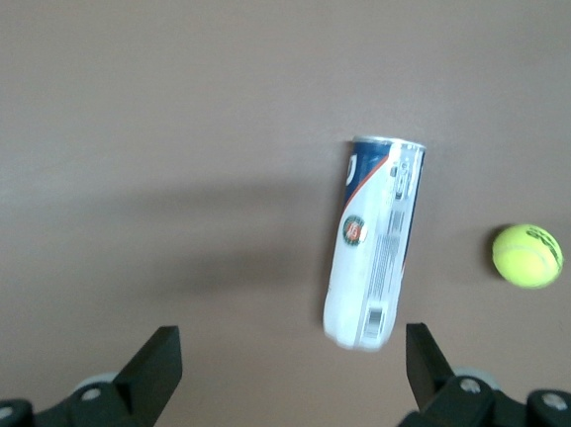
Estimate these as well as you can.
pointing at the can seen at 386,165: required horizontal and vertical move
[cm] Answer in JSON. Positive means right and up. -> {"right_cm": 7.6, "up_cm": 6.1}
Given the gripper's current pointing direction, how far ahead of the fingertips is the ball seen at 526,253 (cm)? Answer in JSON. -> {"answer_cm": 22.2}
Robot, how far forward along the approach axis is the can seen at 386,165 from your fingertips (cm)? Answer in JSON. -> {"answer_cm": 20.6}
